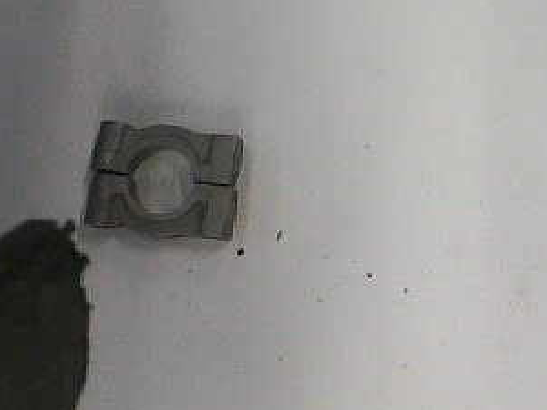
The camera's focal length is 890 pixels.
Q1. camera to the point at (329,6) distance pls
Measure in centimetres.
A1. 34.6 cm.

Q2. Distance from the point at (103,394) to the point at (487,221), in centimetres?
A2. 14.7 cm.

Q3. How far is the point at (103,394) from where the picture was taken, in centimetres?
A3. 33.4 cm.

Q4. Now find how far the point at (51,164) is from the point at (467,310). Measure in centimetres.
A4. 16.2 cm.

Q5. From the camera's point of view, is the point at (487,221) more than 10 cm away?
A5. Yes.

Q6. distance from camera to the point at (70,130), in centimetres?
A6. 35.1 cm.

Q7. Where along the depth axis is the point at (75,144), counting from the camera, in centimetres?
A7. 35.0 cm.

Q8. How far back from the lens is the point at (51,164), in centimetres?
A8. 34.9 cm.

